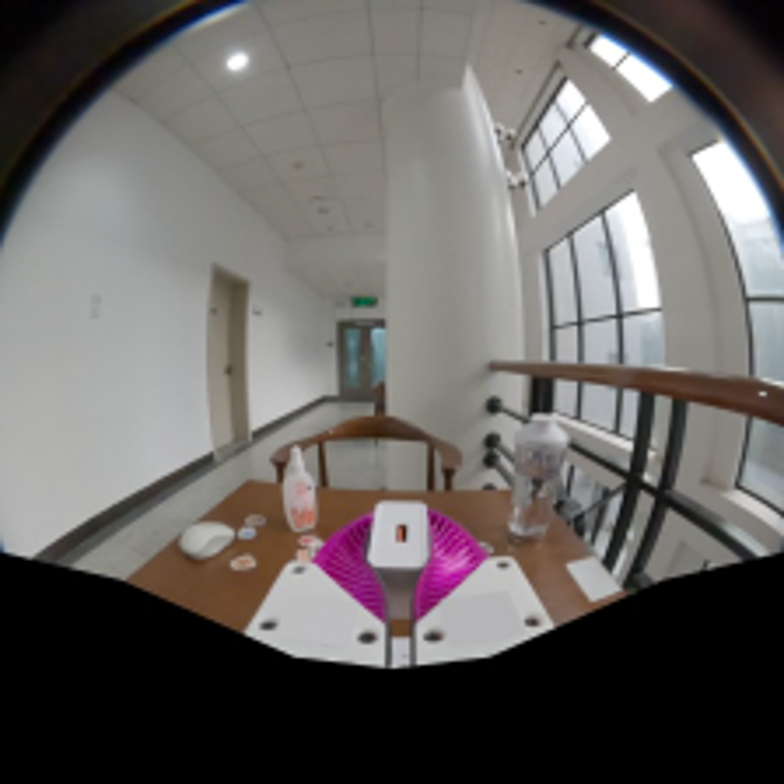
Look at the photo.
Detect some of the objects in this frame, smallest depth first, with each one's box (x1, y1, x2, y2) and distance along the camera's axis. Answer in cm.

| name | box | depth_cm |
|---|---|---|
| white paper card | [567, 556, 620, 602] | 28.2 |
| white computer mouse | [178, 522, 234, 560] | 35.3 |
| small round sticker | [231, 553, 256, 570] | 36.7 |
| clear plastic bottle | [508, 413, 570, 542] | 40.5 |
| white squeeze bottle | [284, 444, 315, 532] | 46.7 |
| wooden chair | [270, 416, 462, 490] | 123.0 |

